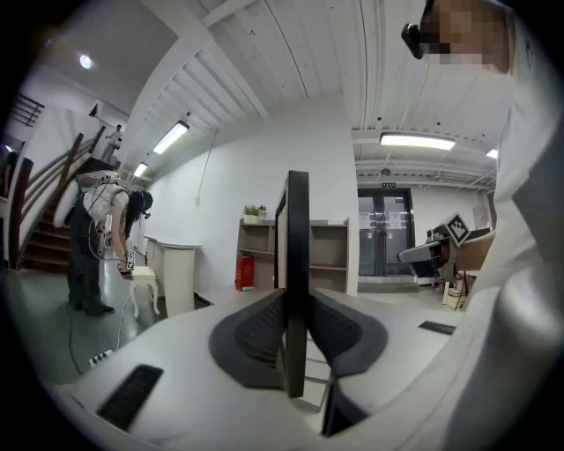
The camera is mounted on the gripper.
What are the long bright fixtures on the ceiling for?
They are normally used to light the room.

Is point x=224, y=244 or is point x=312, y=140 the farther one from the camera?
point x=224, y=244

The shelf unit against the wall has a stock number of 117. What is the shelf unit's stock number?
117

Along the viewing direction, how far away is the dark vertical bar located at x=298, y=264, in m? A rough figure will do.
0.1

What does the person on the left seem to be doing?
They are bending forward and reaching down toward a small pale table or stool.

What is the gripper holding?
Nothing that can be seen

